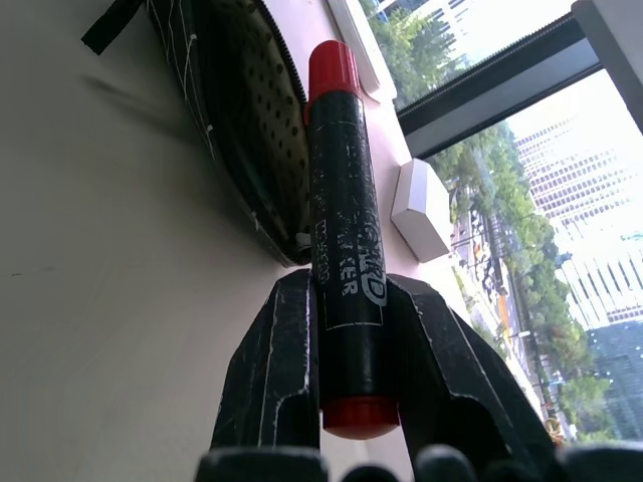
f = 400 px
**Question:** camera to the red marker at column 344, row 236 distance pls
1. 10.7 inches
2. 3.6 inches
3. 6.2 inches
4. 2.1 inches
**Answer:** 2

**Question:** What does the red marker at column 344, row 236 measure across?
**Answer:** 0.7 inches

